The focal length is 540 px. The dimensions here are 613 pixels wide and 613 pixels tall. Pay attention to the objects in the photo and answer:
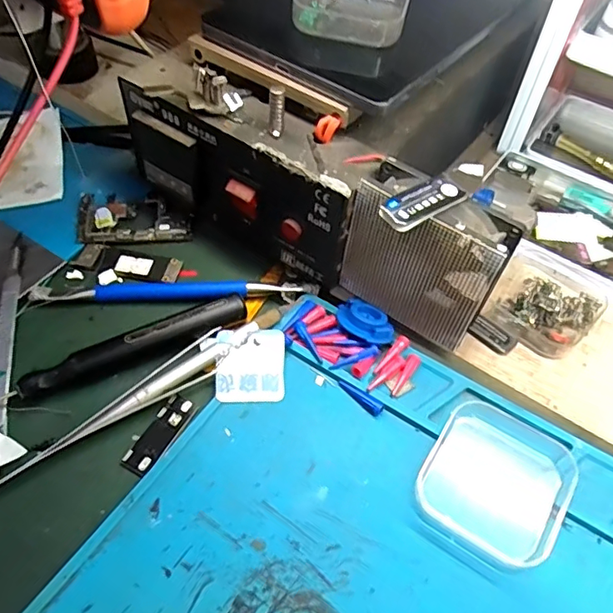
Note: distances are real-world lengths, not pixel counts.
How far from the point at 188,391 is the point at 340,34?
8.28 inches

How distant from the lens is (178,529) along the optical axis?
0.244 m

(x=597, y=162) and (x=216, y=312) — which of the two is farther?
(x=597, y=162)

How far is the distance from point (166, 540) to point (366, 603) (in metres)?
0.092

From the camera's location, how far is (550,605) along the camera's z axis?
234 millimetres

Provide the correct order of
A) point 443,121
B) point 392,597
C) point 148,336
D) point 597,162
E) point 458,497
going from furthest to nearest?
point 597,162, point 443,121, point 148,336, point 458,497, point 392,597

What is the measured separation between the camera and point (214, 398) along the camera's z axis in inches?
11.16

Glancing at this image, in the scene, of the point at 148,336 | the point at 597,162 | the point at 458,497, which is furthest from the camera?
the point at 597,162

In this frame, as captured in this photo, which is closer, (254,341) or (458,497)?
(458,497)

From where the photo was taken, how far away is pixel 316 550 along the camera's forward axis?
242 millimetres

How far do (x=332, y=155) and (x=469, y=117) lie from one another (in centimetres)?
13.9

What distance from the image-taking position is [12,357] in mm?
292

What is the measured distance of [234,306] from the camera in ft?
1.001

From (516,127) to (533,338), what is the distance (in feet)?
0.589

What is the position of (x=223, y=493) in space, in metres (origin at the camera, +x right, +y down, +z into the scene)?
(-0.039, 0.089, 0.256)

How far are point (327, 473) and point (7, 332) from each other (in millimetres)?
193

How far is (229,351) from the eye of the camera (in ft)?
0.964

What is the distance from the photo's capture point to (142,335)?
0.291 metres

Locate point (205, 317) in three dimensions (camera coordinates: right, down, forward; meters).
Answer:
(-0.056, 0.006, 0.300)

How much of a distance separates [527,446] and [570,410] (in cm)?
4.4

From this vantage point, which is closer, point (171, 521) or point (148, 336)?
point (171, 521)

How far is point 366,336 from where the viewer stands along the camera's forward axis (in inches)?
11.79

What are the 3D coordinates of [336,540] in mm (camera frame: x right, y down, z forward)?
(13, 107, 245)
